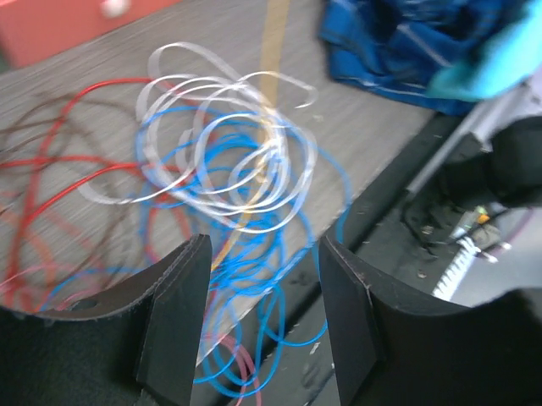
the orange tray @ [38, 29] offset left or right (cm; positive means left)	17.4
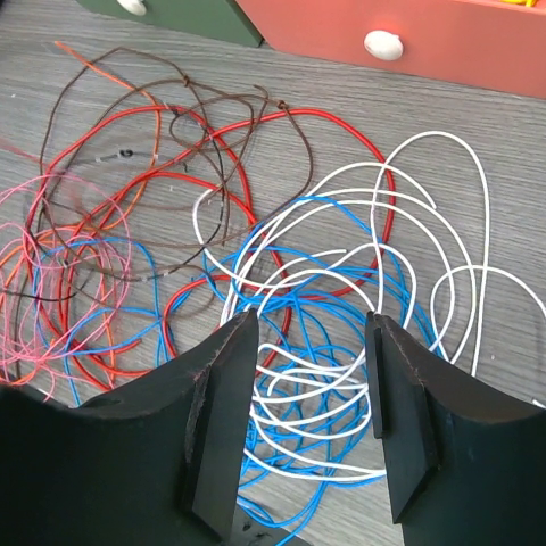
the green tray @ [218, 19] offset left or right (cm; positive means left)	6.5
